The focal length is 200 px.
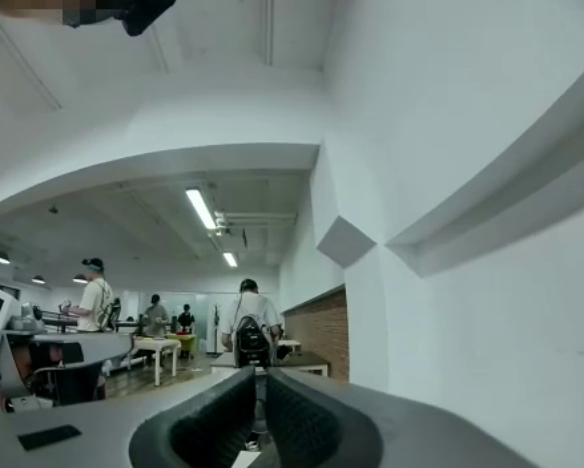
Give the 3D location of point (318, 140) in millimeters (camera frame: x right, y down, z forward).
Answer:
(176, -590, 1261)

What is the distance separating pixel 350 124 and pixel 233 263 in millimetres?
5160

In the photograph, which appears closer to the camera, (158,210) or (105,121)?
(105,121)

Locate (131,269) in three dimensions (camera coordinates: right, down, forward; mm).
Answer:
(-5020, 950, 5025)

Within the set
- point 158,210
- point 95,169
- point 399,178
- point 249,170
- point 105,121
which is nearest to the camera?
point 399,178

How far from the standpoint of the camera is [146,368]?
137.79 inches

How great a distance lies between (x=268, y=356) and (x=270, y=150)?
1.560 m

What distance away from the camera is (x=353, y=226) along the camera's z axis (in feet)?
2.974

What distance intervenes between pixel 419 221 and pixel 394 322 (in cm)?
39.6

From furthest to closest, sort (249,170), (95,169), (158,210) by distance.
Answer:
(158,210), (249,170), (95,169)

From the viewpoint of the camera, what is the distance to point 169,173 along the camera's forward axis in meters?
1.298

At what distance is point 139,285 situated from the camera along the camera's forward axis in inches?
188.54

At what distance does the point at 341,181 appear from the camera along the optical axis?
998mm

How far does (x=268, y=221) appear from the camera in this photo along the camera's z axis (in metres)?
3.686

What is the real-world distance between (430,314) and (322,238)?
2.156 ft

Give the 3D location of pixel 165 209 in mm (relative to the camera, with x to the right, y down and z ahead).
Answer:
(-2567, -592, 3685)

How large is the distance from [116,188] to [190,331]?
433.4cm

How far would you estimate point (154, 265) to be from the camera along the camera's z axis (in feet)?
17.021

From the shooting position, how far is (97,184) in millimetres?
1195

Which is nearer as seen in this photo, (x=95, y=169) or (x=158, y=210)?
(x=95, y=169)

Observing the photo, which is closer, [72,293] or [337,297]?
[337,297]

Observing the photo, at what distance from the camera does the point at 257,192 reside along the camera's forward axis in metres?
3.450

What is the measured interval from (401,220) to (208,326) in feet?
19.162
